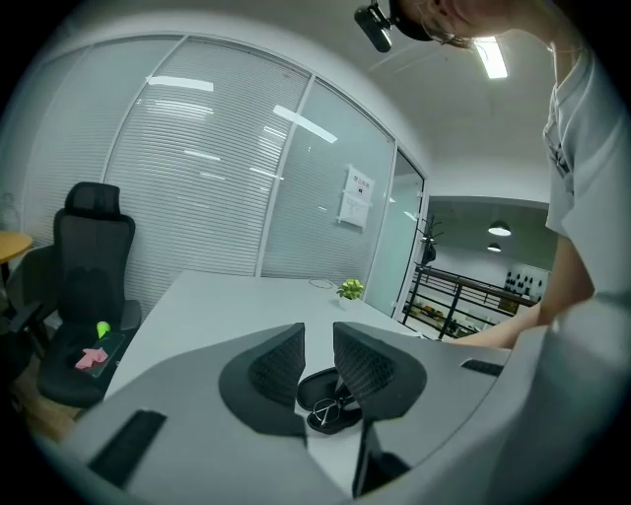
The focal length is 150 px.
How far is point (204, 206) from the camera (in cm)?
68.5
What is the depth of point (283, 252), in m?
0.973
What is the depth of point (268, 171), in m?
0.819
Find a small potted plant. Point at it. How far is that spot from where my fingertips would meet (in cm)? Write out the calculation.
Where the fingertips would meet: pixel (326, 320), depth ≈ 11.0 cm
Small potted plant: pixel (349, 293), depth ≈ 69.8 cm
Forward = object depth - fingertip depth = 69.8 - 11.0 = 58.8 cm
Right of the fingertips ≈ 15.4 cm
Down from the fingertips ≈ 14.9 cm
Total distance = √(forward² + right² + down²) = √(58.8² + 15.4² + 14.9²) = 62.6 cm
